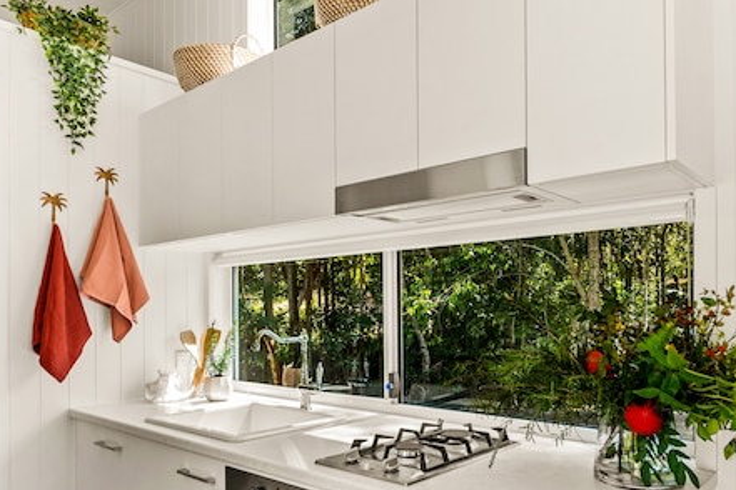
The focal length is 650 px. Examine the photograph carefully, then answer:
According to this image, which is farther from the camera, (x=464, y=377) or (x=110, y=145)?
(x=110, y=145)

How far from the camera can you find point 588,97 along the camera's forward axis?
4.65ft

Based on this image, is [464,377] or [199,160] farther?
[199,160]

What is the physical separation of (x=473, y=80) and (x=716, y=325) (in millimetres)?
798

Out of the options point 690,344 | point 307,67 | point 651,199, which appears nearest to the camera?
point 690,344

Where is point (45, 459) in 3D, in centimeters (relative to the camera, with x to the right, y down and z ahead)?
(-126, 84, 247)

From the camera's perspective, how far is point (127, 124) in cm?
287

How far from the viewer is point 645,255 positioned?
1763mm

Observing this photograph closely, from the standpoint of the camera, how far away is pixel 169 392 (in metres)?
2.67

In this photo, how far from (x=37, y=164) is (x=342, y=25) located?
136cm

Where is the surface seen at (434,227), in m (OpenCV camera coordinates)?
(0.22, -0.05, 2.19)

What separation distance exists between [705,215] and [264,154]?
4.46 feet

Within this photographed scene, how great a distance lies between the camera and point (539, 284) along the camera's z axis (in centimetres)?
197

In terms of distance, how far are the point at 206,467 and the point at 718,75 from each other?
1.70 meters

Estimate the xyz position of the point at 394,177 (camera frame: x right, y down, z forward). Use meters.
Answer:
(0.07, -0.18, 1.79)

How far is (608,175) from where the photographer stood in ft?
4.71

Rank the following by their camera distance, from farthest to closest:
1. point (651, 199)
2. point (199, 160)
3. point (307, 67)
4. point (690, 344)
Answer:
1. point (199, 160)
2. point (307, 67)
3. point (651, 199)
4. point (690, 344)

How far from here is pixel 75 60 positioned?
265 centimetres

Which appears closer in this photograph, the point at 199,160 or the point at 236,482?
the point at 236,482

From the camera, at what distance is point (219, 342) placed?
2.98 meters

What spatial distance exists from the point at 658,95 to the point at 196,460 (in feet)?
5.06

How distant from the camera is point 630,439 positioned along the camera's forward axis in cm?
138

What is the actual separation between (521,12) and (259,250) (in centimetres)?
163
